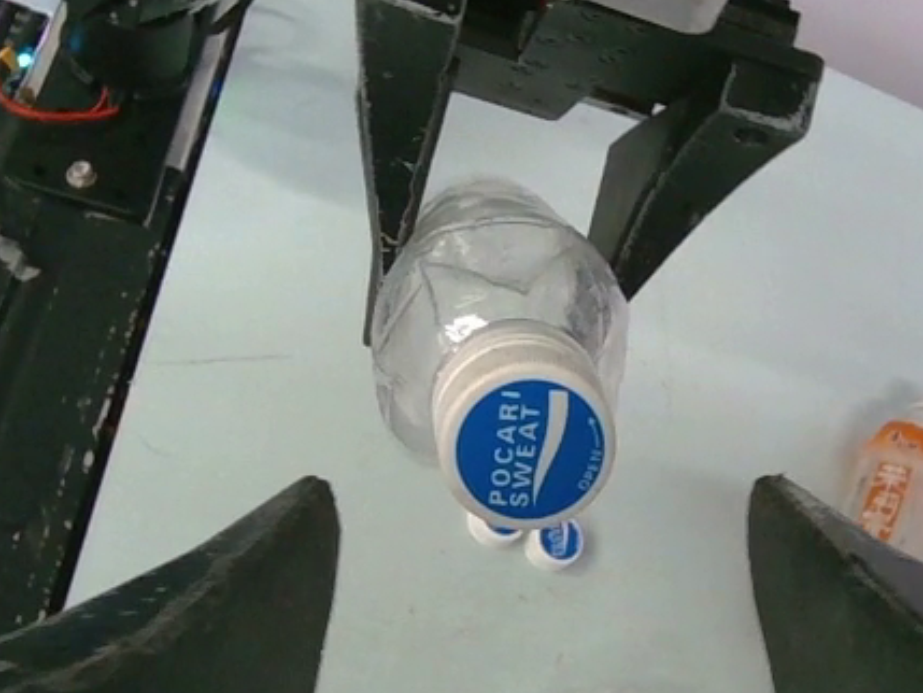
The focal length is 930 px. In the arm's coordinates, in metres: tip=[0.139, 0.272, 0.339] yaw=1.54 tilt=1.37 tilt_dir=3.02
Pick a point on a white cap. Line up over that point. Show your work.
White cap: pixel (526, 442)
Spot straight below the gripper: (530, 502)
Gap right in the image ≈ -0.003 m
Gap up in the image ≈ 0.008 m
Image right, in the arm's axes = (cos(yaw), sin(yaw)) = (cos(1.54), sin(1.54)) = (0.031, 1.000)
Image up, in the arm's axes = (-sin(yaw), cos(yaw)) = (-1.000, 0.031)
Move = gap right * image right + gap up * image up = -0.003 * (0.031, 1.000) + 0.008 * (-1.000, 0.031) = (-0.008, -0.003) m
Goal = tip + move = (0.139, 0.272) + (-0.008, -0.003) = (0.131, 0.269) m
Distance to move = sqrt((-0.008)^2 + (-0.003)^2) = 0.009 m
Already lined up (within 0.02 m)? 0.009 < 0.02, so yes
